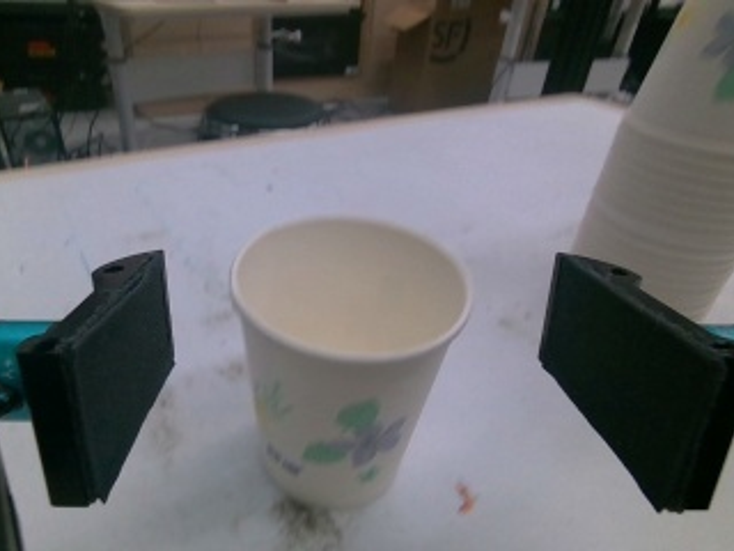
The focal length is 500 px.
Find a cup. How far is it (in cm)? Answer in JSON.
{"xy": [349, 292], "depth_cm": 18.5}
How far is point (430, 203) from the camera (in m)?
0.381
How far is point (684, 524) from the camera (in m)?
0.175
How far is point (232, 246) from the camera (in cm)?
31.6
